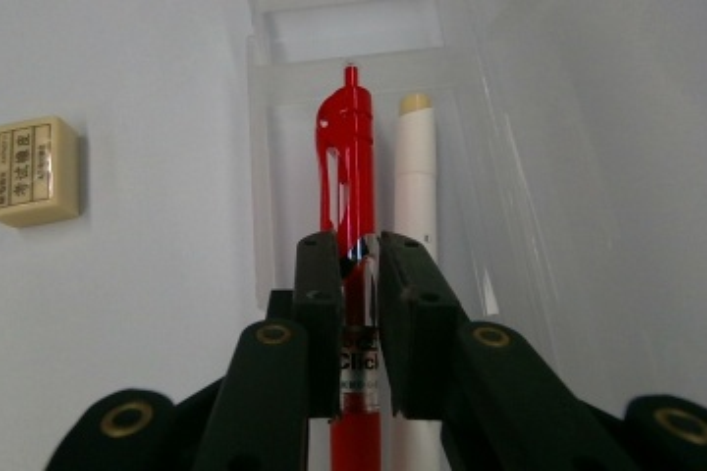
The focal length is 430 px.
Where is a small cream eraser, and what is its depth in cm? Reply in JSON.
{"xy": [34, 167], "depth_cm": 13.5}
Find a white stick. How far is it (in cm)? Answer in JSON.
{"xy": [417, 440], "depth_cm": 8.8}
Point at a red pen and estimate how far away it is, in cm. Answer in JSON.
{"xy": [344, 112], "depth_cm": 9.7}
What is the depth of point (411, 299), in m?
0.070
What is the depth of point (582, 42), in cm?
15.2
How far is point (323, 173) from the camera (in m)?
0.097
